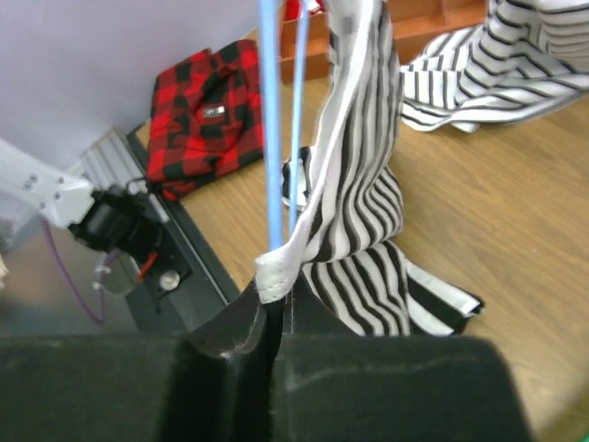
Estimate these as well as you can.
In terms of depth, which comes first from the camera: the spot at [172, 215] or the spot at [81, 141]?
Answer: The spot at [172, 215].
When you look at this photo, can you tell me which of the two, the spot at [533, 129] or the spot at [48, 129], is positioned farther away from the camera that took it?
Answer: The spot at [48, 129].
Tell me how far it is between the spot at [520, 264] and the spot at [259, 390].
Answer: 41.9 cm.
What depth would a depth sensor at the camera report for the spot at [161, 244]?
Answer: 57.1 cm.
